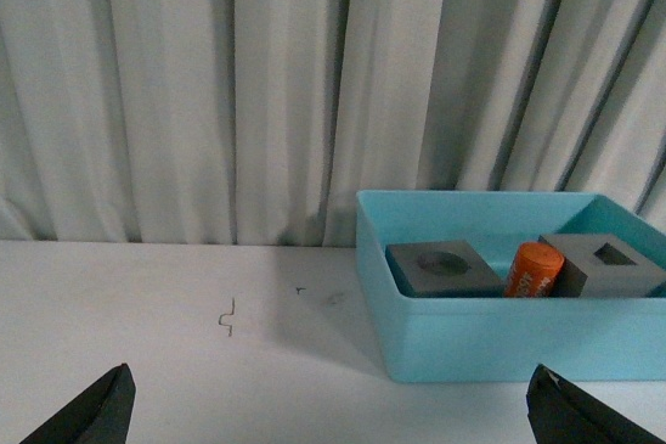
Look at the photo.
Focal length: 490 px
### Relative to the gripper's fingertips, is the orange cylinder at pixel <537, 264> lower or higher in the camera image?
higher

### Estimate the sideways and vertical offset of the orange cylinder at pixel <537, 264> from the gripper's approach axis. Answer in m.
0.247 right, then 0.162 down

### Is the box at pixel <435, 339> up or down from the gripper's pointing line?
down

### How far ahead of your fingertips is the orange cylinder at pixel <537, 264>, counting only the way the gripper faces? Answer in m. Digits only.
0.332

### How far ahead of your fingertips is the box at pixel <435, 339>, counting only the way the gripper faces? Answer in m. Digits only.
0.261

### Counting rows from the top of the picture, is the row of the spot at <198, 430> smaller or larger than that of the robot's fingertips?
larger

